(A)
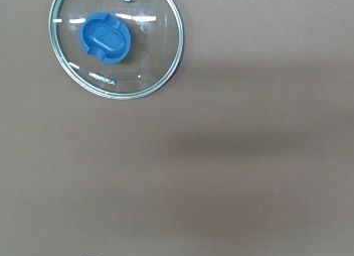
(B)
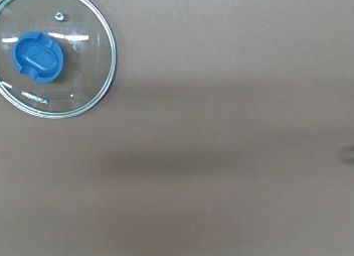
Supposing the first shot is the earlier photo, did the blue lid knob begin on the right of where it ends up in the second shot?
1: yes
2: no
1
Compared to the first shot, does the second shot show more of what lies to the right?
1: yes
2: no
1
